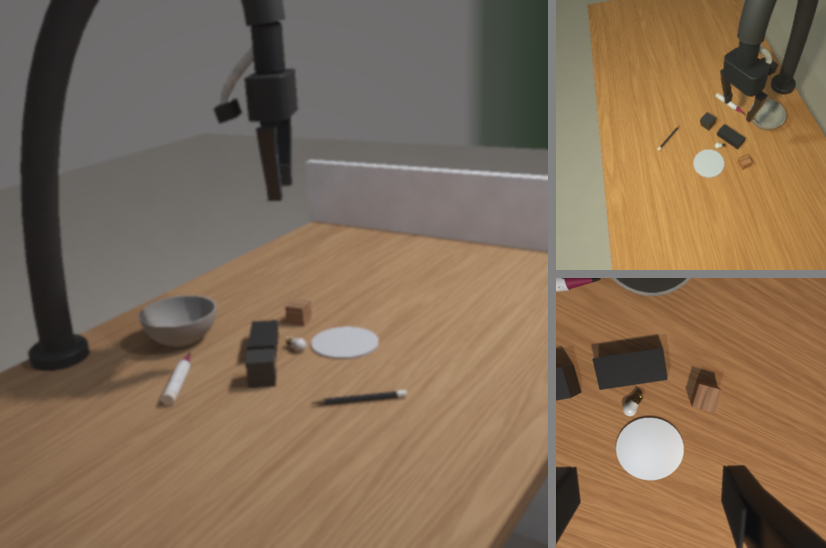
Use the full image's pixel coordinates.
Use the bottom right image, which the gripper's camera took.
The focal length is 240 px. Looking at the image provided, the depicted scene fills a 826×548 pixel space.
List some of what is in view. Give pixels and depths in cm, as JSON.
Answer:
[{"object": "block", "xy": [706, 397], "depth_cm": 30.9}, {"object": "coaster", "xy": [649, 448], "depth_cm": 34.9}, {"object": "bulb", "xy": [633, 405], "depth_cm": 31.8}]

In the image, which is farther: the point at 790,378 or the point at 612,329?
the point at 790,378

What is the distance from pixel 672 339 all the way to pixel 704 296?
6.6cm

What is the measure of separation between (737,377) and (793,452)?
0.145 meters

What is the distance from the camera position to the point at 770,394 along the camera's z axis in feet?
1.144

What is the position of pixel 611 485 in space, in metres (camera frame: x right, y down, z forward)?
(-0.122, 0.111, 0.363)

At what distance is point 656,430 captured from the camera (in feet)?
1.125

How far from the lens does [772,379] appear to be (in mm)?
343

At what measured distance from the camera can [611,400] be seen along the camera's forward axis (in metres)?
0.330

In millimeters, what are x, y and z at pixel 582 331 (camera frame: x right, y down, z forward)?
(-140, -105, 303)

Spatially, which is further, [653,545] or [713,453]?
[653,545]

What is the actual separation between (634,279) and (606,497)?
30.8cm

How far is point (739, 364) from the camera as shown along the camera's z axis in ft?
1.095

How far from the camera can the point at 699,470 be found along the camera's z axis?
37.0 cm

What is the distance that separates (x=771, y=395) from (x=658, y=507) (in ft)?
0.795

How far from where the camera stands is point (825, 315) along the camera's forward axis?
0.327 metres

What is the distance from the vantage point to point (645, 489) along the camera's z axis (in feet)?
1.215

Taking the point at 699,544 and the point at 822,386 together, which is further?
the point at 699,544
